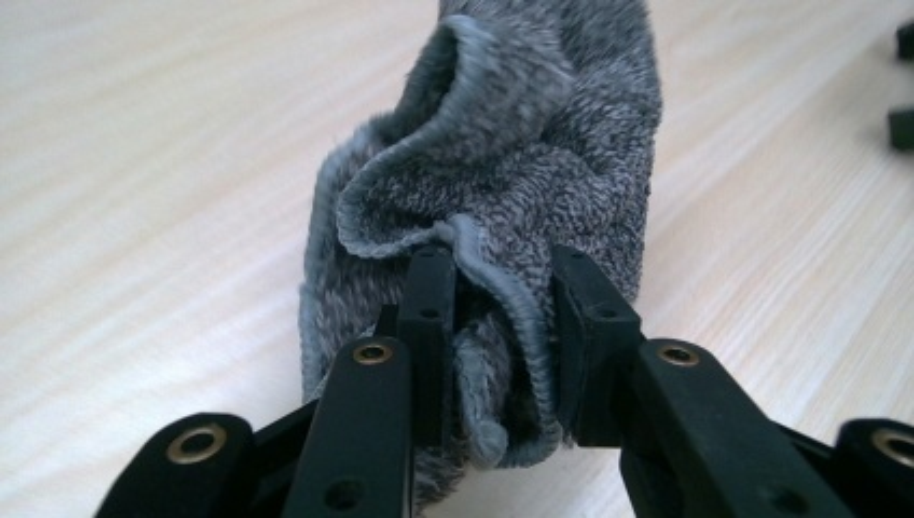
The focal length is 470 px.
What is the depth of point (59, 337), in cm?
16.3
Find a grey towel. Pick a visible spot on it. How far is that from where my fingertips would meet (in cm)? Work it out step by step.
Where the fingertips would meet: at (497, 290), depth ≈ 11.4 cm
Grey towel: at (499, 169), depth ≈ 11.5 cm
Ahead = object depth − fingertip depth = 11.5 − 11.4 = 0.1 cm
Right of the fingertips ≈ 0.1 cm
Down from the fingertips ≈ -2.9 cm
Total distance = √(ahead² + right² + down²) = √(0.1² + 0.1² + (-2.9)²) = 2.9 cm
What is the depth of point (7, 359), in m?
0.158
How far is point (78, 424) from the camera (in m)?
0.149
